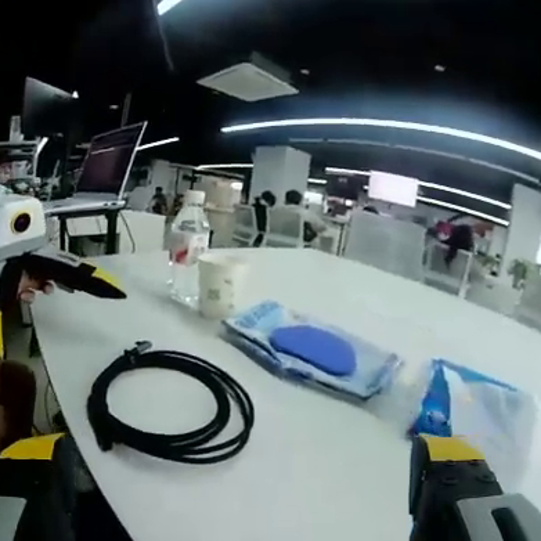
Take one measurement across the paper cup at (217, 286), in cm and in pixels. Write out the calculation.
Actual size: about 6.0 cm
Edge pixels: (199, 286), (242, 286)
Size in the image = 242 - 199 = 43 px
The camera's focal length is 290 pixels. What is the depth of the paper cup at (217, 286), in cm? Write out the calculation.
Depth = focal length * actual size / size in the image = 290 * 6.0 / 43 = 40.5 cm
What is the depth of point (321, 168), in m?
5.096
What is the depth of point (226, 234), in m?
4.749
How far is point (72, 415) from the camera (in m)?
0.203
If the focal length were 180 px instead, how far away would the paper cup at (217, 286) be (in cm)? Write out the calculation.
Depth = focal length * actual size / size in the image = 180 * 6.0 / 43 = 25.1 cm
